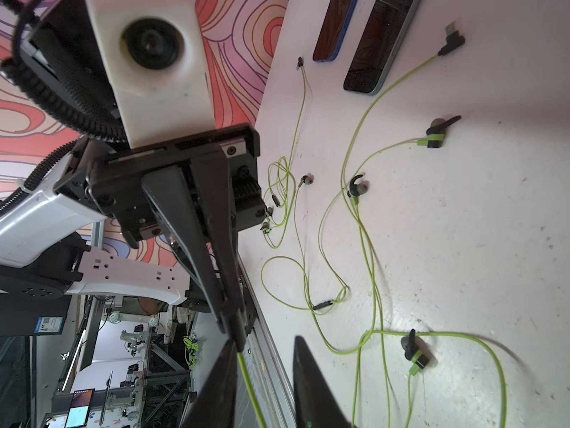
Q1. Could you check which is nearer to the camera, the spot at pixel (380, 258) or the spot at pixel (158, 14)?
A1. spot at pixel (158, 14)

Q2. Please report the distance between the lens and the spot at pixel (456, 401). Answer in centimetres. Digits only.
A2. 19.7

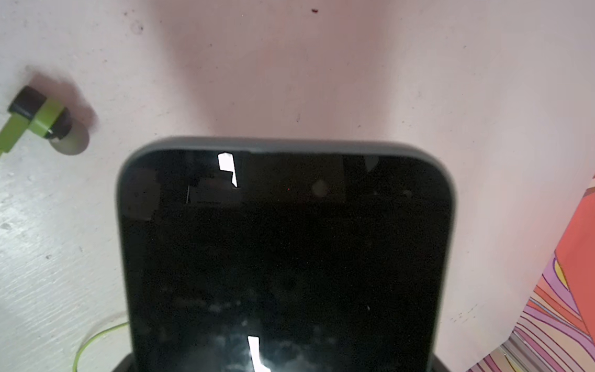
Q3. Could you check which is nearer to the camera, the spot at pixel (380, 97) or the spot at pixel (13, 3)?
A3. spot at pixel (13, 3)

Q4. Please report the distance between the lens and the spot at pixel (494, 303). Answer in centimetres. Digits only.
A4. 53.6

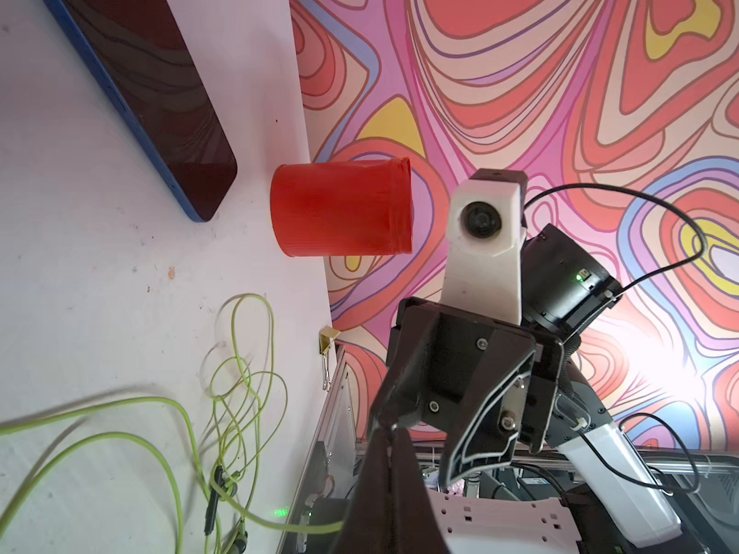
Q5. Could you check which is nearer to the camera, the spot at pixel (139, 95) or the spot at pixel (721, 407)?
A5. spot at pixel (139, 95)

Q6. Please report the distance between the lens and the spot at pixel (52, 429). Answer in centimetres. Digits only.
A6. 14.1

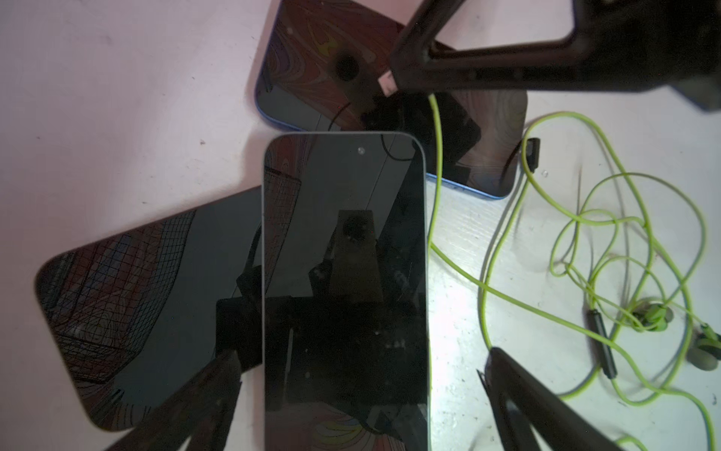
Q7. Could you check which is nearer to the camera, the spot at pixel (364, 105) or the spot at pixel (500, 365)?
A7. spot at pixel (500, 365)

Q8. Please report the distance between the lens and the spot at pixel (422, 164). Answer in centimetres. Digits only.
A8. 13.1

